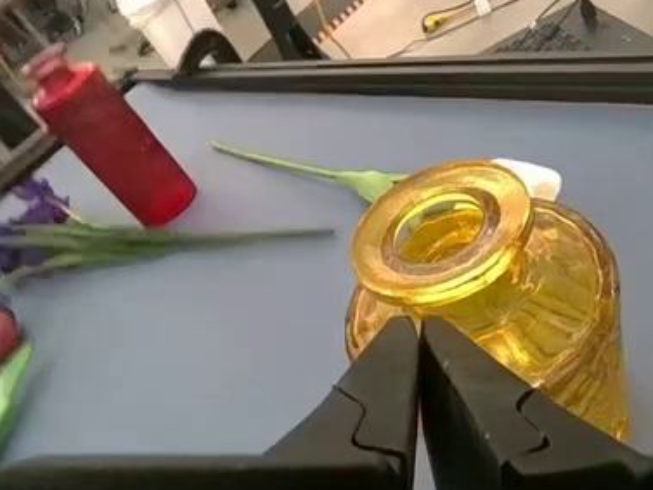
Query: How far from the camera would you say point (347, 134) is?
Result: 38.9 centimetres
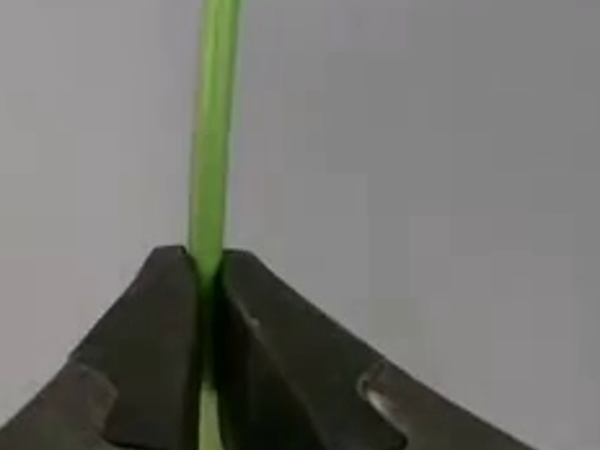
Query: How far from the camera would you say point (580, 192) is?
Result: 23.6 centimetres
